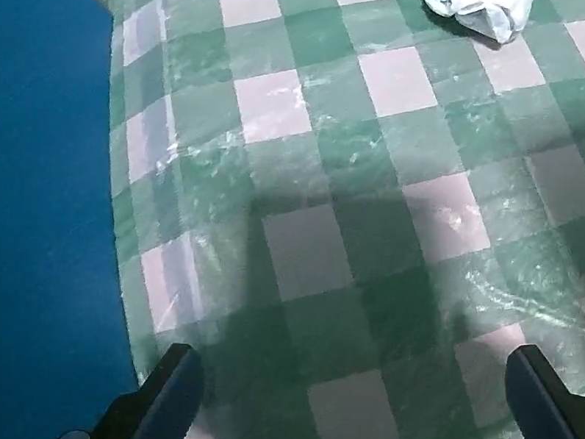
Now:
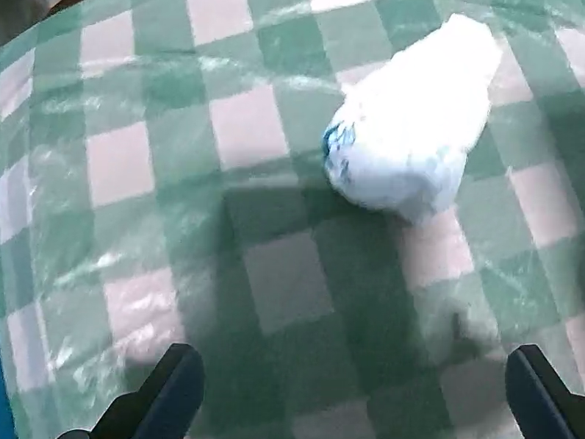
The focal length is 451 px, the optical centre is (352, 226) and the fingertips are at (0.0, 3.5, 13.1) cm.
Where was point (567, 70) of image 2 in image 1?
out of view
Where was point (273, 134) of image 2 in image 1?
out of view
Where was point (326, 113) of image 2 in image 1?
out of view
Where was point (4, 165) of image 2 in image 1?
[130, 10]
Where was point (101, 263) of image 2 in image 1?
[232, 64]
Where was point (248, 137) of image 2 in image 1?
out of view
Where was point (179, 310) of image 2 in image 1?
[306, 99]
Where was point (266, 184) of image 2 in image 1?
[376, 15]
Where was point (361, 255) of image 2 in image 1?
[454, 65]
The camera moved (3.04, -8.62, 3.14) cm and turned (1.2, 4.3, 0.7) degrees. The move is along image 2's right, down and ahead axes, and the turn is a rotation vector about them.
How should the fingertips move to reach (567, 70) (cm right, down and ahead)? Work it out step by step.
Same point in image 1: out of view, so can't triangulate
Estimated depth ~ 20.3 cm
Right of the camera ~ 11.1 cm
Down from the camera ~ -8.0 cm
From the fingertips = (right, down, depth) - fingertips = (11.1, -8.0, 20.3) - (0.0, 3.5, 13.1) = (11.1, -11.5, 7.2) cm
If I closed now, would that point be between the fingertips? no
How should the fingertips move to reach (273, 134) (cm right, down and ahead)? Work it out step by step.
Same point in image 1: out of view, so can't triangulate
Estimated depth ~ 18.8 cm
Right of the camera = (x - centre x) * depth / focal length = (273 - 352) * 18.8 / 451 = -3.3 cm
Down from the camera = (y - centre y) * depth / focal length = (134 - 226) * 18.8 / 451 = -3.8 cm
From the fingertips = (right, down, depth) - fingertips = (-3.3, -3.8, 18.8) - (0.0, 3.5, 13.1) = (-3.3, -7.3, 5.7) cm
If I closed now, would that point be between the fingertips? no
